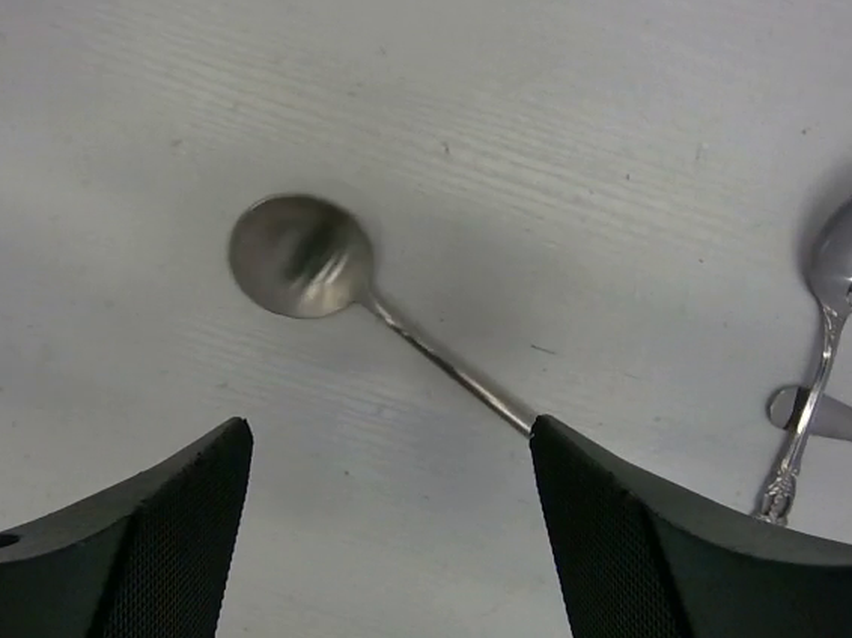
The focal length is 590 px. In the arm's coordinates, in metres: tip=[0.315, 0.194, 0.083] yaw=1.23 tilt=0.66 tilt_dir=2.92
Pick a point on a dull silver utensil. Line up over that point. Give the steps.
Dull silver utensil: pixel (834, 420)
Going straight down, the gripper lands at: (414, 345)
Gap right in the picture ≈ 0.159 m
Gap up in the picture ≈ -0.025 m
Picture right, in the arm's axes = (cos(yaw), sin(yaw)) = (cos(1.23), sin(1.23)) = (0.334, 0.942)
Picture up, in the arm's axes = (-sin(yaw), cos(yaw)) = (-0.942, 0.334)
Move = gap right * picture right + gap up * picture up = 0.159 * (0.334, 0.942) + (-0.025) * (-0.942, 0.334) = (0.077, 0.141) m
New position = tip + move = (0.315, 0.194) + (0.077, 0.141) = (0.392, 0.335) m
Distance to move = sqrt(0.077^2 + 0.141^2) = 0.161 m
Lined up already (within 0.02 m)? 0.161 >= 0.02, so no
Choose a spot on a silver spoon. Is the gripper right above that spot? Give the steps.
Silver spoon: pixel (300, 253)
Going straight down, the gripper lands at: (414, 345)
Gap right in the picture ≈ -0.043 m
Gap up in the picture ≈ 0.036 m
Picture right, in the arm's axes = (cos(yaw), sin(yaw)) = (cos(1.23), sin(1.23)) = (0.334, 0.942)
Picture up, in the arm's axes = (-sin(yaw), cos(yaw)) = (-0.942, 0.334)
Move = gap right * picture right + gap up * picture up = -0.043 * (0.334, 0.942) + 0.036 * (-0.942, 0.334) = (-0.048, -0.028) m
New position = tip + move = (0.315, 0.194) + (-0.048, -0.028) = (0.267, 0.166) m
Distance to move = sqrt((-0.048)^2 + (-0.028)^2) = 0.056 m
Lined up (within 0.02 m)? 0.056 >= 0.02, so no
